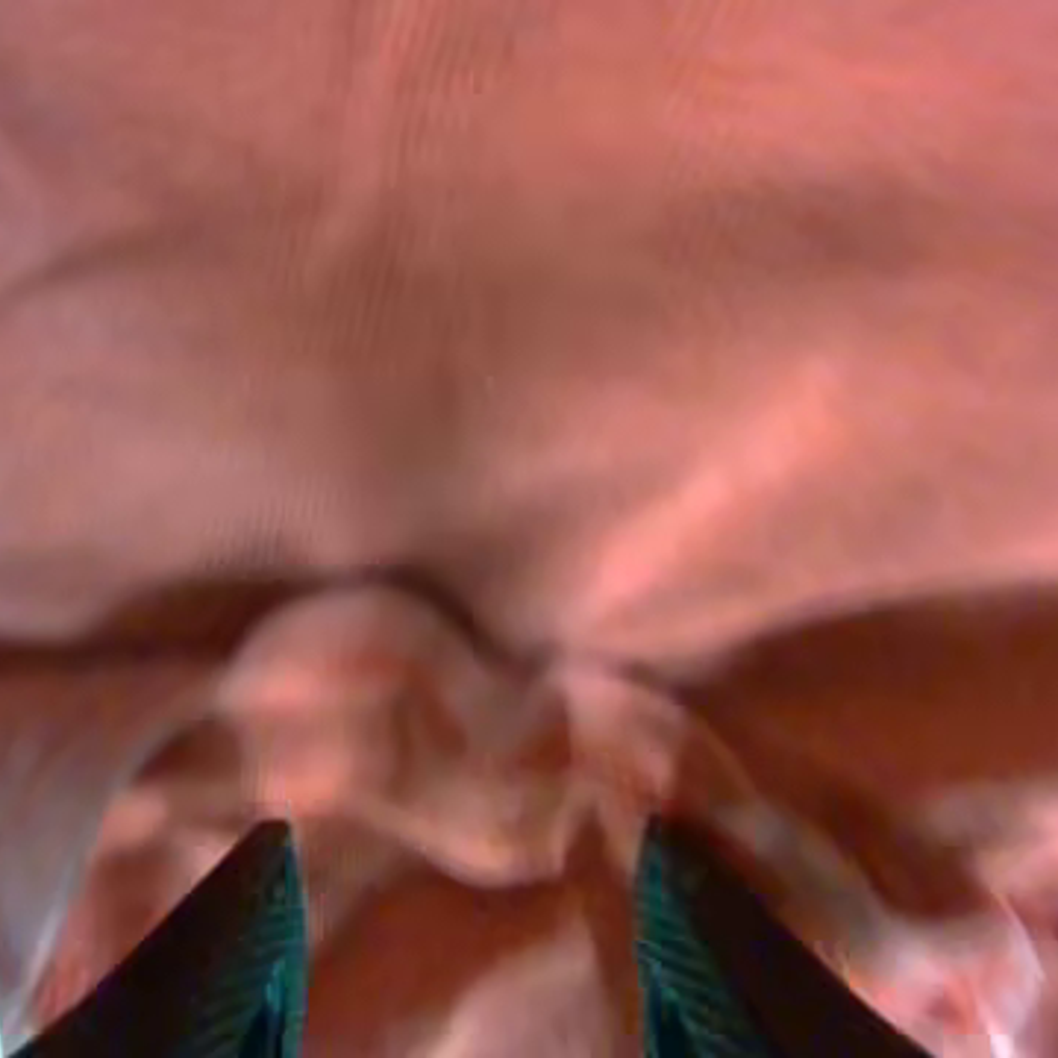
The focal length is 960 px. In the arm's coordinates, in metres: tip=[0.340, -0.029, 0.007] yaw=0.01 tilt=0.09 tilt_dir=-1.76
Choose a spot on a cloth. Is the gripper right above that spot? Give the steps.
Cloth: at (456, 427)
Where the gripper would land: (471, 769)
Error right in the picture ≈ -0.002 m
Error up in the picture ≈ 0.041 m
Picture right, in the arm's axes = (cos(yaw), sin(yaw)) = (cos(0.01), sin(0.01)) = (1.000, 0.010)
Picture up, in the arm's axes = (-sin(yaw), cos(yaw)) = (-0.010, 1.000)
Move = error right * picture right + error up * picture up = -0.002 * (1.000, 0.010) + 0.041 * (-0.010, 1.000) = (-0.002, 0.041) m
New position = tip + move = (0.340, -0.029) + (-0.002, 0.041) = (0.338, 0.012) m
Length of the move = sqrt((-0.002)^2 + 0.041^2) = 0.041 m
Lined up (within 0.02 m)? 0.041 >= 0.02, so no
